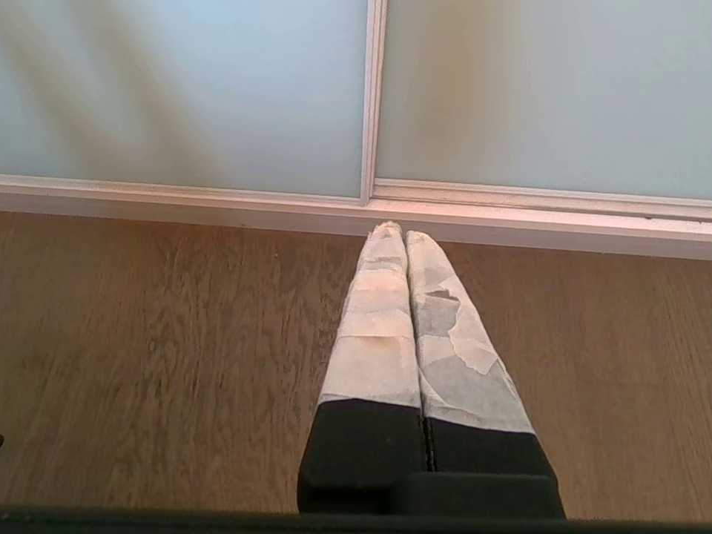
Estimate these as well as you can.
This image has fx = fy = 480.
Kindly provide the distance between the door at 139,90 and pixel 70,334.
15.3 in
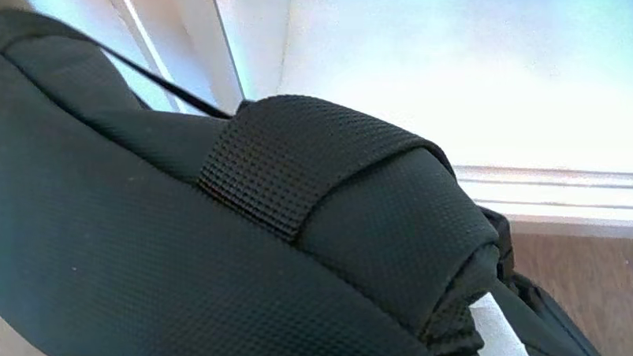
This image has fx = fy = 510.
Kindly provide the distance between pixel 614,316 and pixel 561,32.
22.9 in
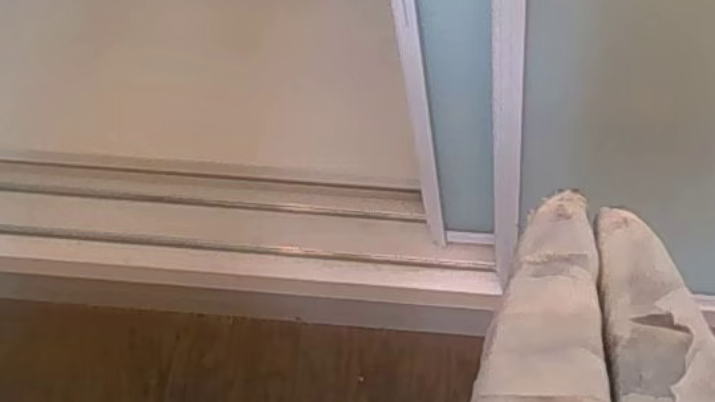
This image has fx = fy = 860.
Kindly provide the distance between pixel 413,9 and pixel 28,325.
19.7 in
